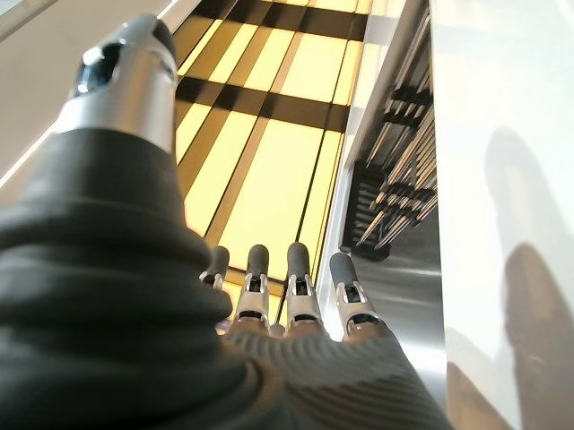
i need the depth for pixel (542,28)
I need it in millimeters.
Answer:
102
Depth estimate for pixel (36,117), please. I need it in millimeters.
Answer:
692
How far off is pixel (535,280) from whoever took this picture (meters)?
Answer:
0.07
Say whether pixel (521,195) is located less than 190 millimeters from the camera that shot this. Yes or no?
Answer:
Yes
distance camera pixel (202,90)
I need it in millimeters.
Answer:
995
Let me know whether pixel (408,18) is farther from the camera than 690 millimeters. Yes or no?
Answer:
No
